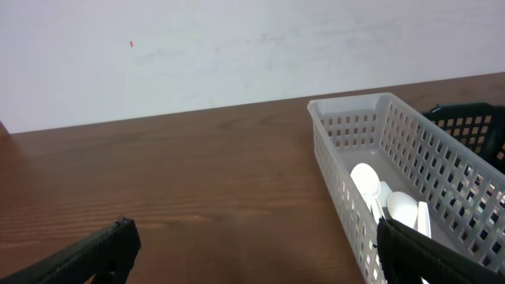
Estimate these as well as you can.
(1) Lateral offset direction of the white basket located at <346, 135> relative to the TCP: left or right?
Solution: Confirmed: right.
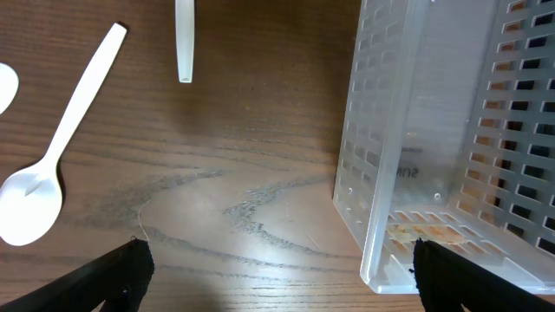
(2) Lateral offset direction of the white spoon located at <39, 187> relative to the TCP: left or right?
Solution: Confirmed: left.
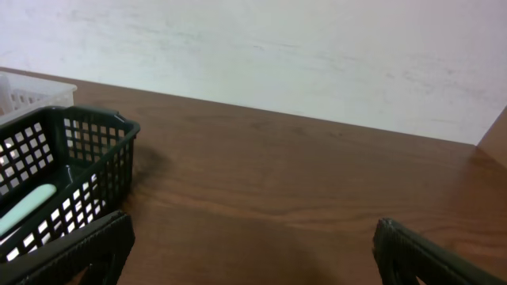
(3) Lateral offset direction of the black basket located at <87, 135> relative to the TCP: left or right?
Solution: Confirmed: left.
